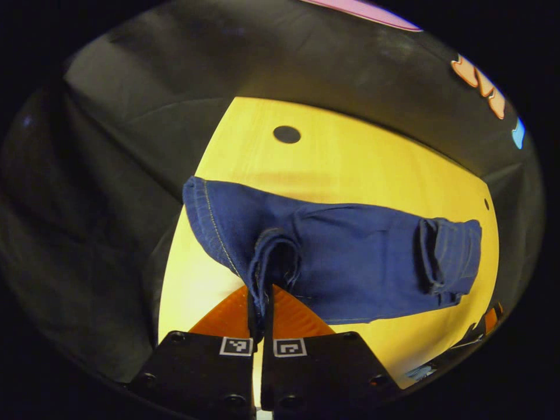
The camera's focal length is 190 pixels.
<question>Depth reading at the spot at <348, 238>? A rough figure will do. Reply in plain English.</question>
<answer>Looks like 198 mm.</answer>
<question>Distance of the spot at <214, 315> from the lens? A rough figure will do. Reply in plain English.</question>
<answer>Maybe 84 mm.</answer>
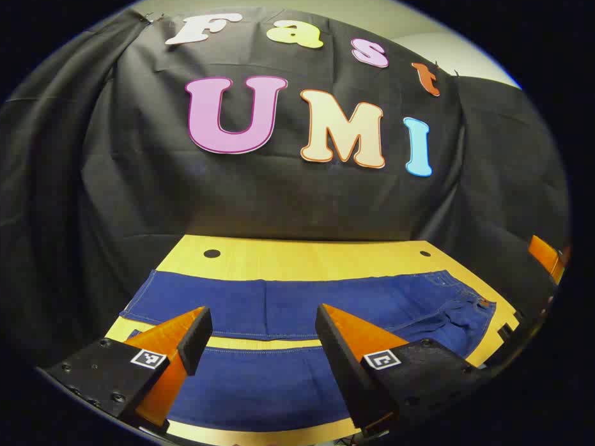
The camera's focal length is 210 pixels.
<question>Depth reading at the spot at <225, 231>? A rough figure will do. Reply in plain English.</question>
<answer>Looks like 685 mm.</answer>
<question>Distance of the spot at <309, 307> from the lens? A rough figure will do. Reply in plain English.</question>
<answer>Maybe 391 mm.</answer>
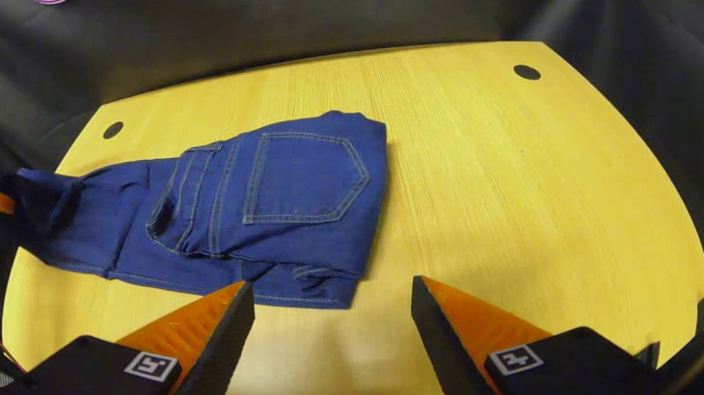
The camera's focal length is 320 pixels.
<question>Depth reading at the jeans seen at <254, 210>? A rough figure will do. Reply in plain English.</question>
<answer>Looks like 306 mm.</answer>
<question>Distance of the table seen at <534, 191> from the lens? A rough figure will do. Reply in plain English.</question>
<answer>Maybe 337 mm.</answer>
